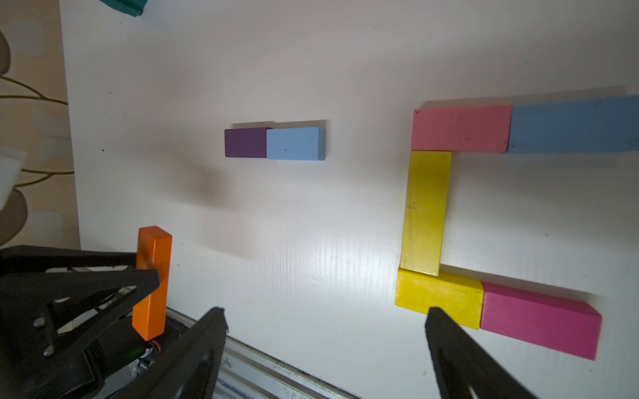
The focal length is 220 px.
If the gripper moves 6 centimeters in the direction it points, is it still short of the pink block located at <461, 128>, or not?
A) Yes
B) No
Answer:
A
Along the gripper's pointing direction, would the corner yellow block located at <439, 297> lie beyond a 4 centimeters advance?
A) Yes
B) No
Answer:
A
On the wrist camera, does the arm need to shift up or down to be pointed dead at the pink block located at <461, 128>?
A) up
B) down
Answer:
A
Which direction, left or right, aligns the end effector with the corner yellow block located at <439, 297>?
A) left
B) right
Answer:
B
